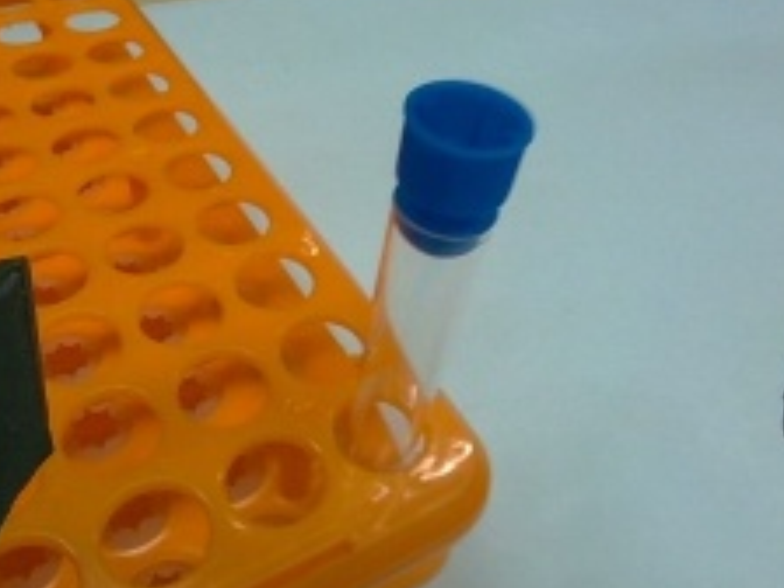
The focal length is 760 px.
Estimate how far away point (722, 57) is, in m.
0.38
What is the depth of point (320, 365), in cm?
15.9
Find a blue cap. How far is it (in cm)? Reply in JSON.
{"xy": [470, 127], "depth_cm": 9.7}
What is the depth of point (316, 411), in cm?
14.9
